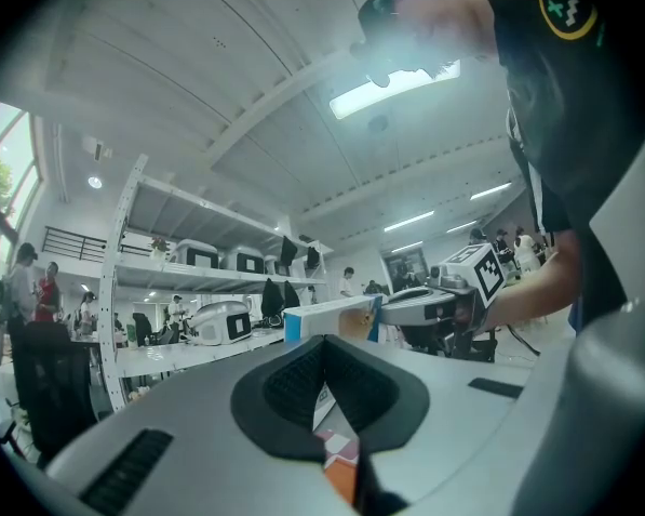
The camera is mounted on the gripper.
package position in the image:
(326, 317)
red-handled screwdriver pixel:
not visible
